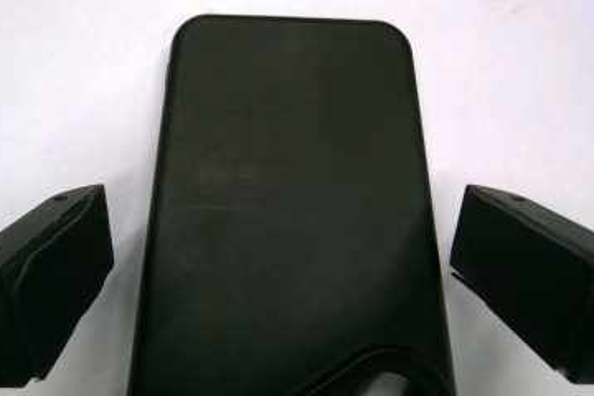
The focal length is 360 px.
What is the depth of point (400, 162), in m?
0.10
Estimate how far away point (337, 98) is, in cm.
10.8
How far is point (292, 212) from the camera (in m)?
0.10
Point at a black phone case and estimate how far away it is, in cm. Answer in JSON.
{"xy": [291, 299], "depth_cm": 9.1}
